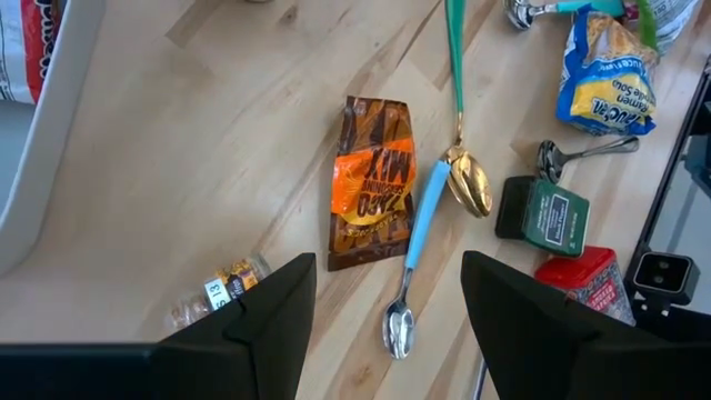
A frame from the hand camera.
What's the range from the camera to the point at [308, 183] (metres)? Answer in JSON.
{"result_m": 0.256}

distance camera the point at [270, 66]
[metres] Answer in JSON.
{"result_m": 0.245}

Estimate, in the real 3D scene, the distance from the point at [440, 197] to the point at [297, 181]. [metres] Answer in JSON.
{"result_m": 0.124}

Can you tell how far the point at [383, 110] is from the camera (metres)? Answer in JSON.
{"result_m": 0.235}

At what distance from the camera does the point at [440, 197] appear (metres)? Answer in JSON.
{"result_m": 0.304}

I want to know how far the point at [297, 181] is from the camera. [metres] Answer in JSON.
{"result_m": 0.253}

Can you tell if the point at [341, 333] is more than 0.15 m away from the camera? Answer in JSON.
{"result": true}

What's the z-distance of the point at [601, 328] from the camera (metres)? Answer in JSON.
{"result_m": 0.062}

